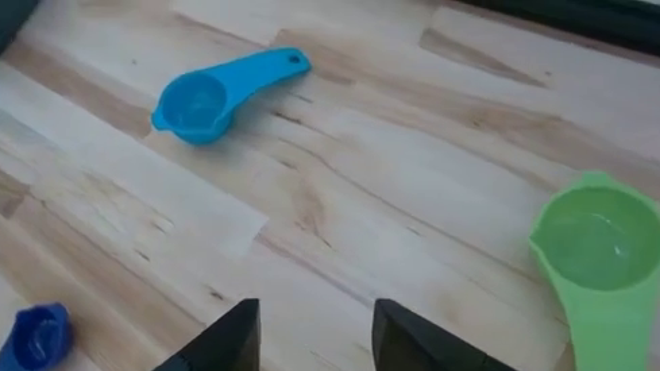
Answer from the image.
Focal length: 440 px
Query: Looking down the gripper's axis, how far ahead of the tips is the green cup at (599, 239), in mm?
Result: 156
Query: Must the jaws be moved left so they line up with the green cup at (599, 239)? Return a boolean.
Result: false
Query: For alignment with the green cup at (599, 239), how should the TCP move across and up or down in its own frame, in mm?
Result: right 186, down 34
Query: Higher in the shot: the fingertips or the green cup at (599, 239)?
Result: the green cup at (599, 239)
